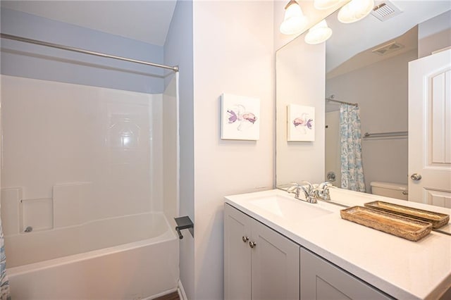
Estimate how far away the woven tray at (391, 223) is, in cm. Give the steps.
Edge pixels: (340, 211), (429, 234)
Actual size ≈ 36.9 cm
Size in the image = √((429 - 340)² + (234 - 211)²) = 92 px
Focal length ≈ 180 px
Distance from the camera = focal length · actual size / size in the image = 180 · 36.9 / 92 = 72.2 cm
